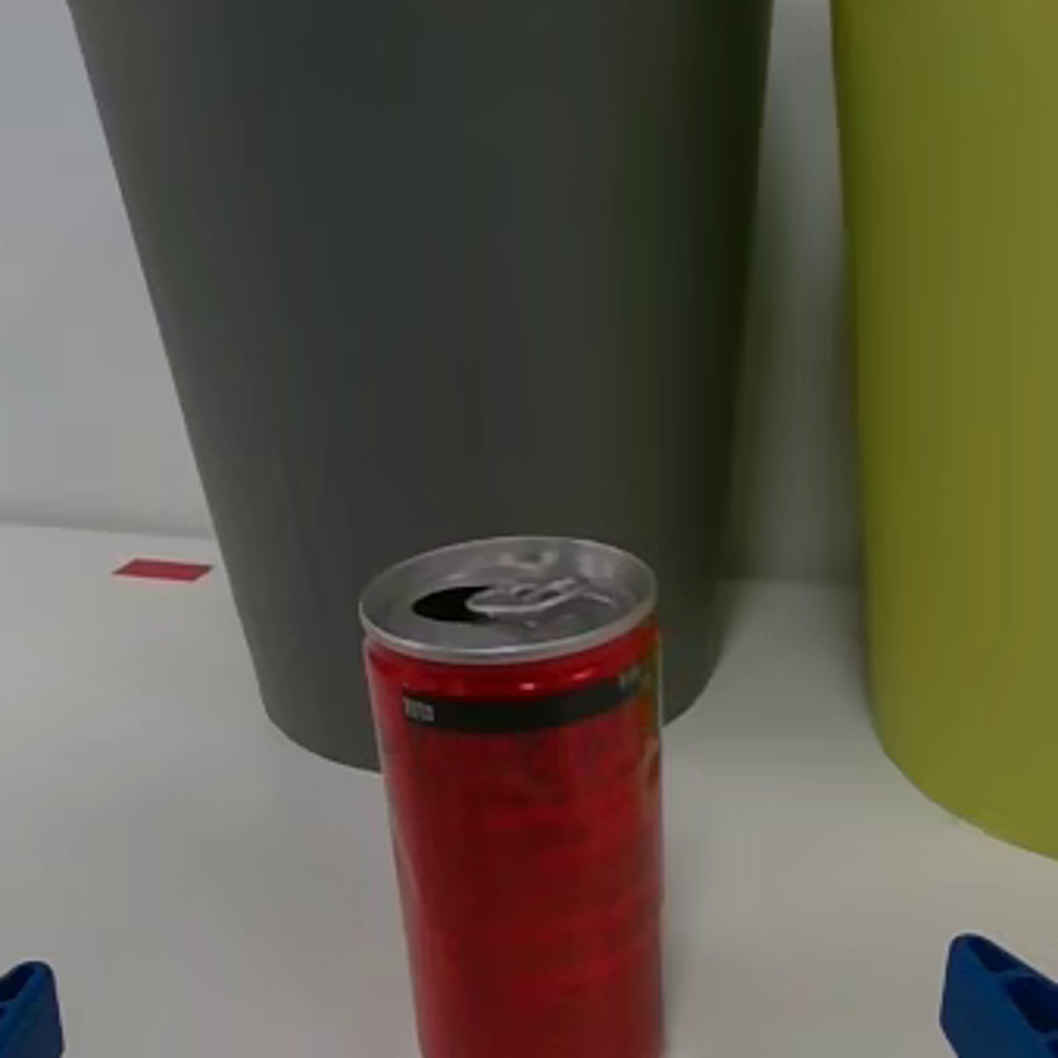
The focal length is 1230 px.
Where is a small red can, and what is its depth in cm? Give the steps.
Position in the image: (522, 866)
Edges: (394, 841), (658, 819)
Apparent size = √((658 - 394)² + (841 - 819)²) = 265 px
Real size ≈ 4.8 cm
Depth = focal length · real size / apparent size = 1230 · 4.8 / 265 = 22.3 cm
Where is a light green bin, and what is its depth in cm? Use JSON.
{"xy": [1056, 316], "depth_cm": 25.0}
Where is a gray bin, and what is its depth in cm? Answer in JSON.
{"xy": [435, 285], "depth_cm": 29.2}
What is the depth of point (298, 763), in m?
0.383
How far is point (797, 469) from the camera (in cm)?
47.1
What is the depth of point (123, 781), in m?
0.379
